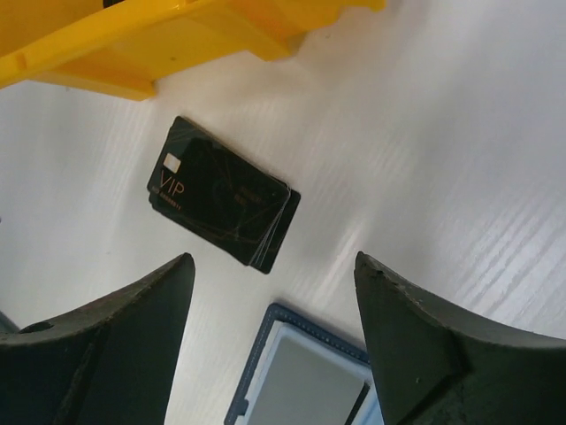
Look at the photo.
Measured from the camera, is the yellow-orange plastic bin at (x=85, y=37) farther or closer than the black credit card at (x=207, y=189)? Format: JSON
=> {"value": "closer"}
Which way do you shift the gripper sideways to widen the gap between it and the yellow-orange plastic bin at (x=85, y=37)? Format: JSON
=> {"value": "right"}
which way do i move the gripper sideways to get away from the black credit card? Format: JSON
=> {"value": "right"}
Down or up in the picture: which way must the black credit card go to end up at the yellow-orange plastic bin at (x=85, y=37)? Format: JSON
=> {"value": "up"}
